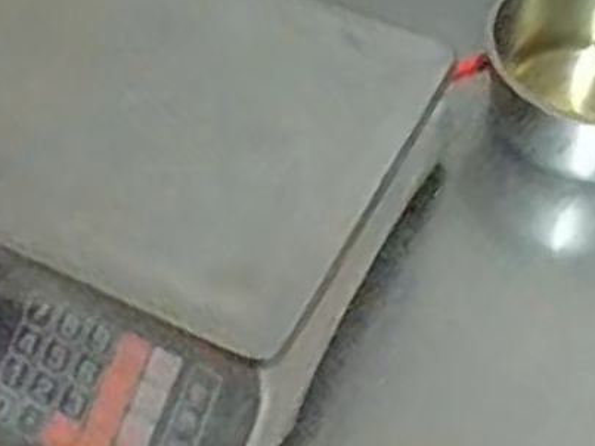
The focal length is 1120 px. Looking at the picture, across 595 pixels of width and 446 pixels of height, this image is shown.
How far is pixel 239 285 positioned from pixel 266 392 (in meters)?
0.053

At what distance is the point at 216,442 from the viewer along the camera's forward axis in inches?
21.21

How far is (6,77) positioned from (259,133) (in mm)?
161

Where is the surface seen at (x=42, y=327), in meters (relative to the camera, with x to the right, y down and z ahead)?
(-0.130, 0.053, 0.570)

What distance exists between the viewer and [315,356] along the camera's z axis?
0.551 metres

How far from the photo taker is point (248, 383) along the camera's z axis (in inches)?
21.24

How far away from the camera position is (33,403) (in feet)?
1.852

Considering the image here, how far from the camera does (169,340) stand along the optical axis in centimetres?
55.5

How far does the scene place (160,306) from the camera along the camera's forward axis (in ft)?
1.832

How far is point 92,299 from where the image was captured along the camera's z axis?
567 mm

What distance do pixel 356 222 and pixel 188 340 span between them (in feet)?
0.331

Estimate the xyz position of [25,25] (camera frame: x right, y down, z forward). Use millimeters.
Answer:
(-157, -114, 640)

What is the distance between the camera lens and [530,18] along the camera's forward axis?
721 millimetres

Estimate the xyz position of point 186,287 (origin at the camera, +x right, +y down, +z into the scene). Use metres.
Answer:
(-0.055, 0.032, 0.559)

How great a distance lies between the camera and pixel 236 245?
557 millimetres

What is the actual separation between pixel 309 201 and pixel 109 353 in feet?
0.410

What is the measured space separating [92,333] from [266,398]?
3.77 inches

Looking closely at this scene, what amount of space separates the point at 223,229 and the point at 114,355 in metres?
0.083
